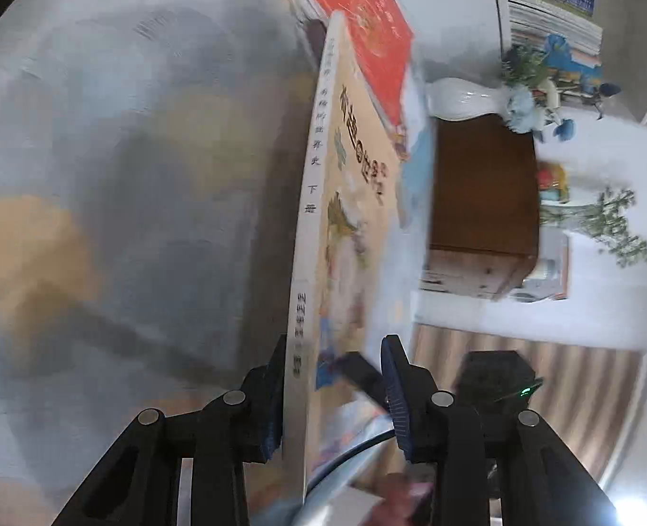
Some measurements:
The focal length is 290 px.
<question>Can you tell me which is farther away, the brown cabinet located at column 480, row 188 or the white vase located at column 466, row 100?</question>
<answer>The brown cabinet</answer>
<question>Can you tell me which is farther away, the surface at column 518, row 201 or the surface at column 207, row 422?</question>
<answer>The surface at column 518, row 201</answer>
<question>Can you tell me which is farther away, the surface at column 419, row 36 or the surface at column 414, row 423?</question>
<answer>The surface at column 419, row 36</answer>
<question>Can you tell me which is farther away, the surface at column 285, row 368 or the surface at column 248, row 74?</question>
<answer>The surface at column 248, row 74</answer>
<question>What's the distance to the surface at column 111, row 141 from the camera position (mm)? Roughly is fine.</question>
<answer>About 73 millimetres</answer>
